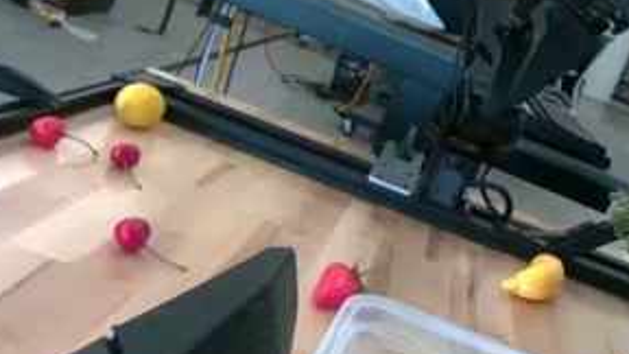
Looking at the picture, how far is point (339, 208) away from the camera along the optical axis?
71.5cm

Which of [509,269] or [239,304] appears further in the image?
[509,269]

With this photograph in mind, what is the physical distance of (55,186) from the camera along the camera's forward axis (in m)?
0.576

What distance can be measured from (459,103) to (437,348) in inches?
15.02

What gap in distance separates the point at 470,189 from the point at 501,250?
0.087 metres

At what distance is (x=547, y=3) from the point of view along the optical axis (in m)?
0.516

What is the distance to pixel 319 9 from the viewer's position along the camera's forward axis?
1001mm

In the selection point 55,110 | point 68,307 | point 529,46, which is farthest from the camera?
point 55,110

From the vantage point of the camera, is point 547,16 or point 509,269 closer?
point 547,16

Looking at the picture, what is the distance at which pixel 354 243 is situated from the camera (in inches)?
25.45

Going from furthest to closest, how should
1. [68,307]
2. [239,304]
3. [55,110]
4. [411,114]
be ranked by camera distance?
[411,114], [55,110], [68,307], [239,304]

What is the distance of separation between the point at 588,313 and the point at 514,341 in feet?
0.451

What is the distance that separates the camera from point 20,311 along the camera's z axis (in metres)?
0.426

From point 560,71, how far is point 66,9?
368.7 cm

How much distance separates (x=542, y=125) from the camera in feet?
3.427

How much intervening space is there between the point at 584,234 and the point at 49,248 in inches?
20.29

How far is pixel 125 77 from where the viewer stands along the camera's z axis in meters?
0.827

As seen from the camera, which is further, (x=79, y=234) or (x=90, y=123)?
(x=90, y=123)

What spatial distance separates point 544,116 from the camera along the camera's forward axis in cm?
106.7

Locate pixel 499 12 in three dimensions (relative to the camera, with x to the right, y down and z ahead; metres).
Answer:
(0.156, -0.139, 0.577)

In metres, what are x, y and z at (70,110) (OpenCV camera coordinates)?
(-0.223, -0.063, 0.714)

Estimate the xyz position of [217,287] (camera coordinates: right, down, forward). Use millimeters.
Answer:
(-12, 14, 93)

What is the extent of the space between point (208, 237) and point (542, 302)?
0.313m
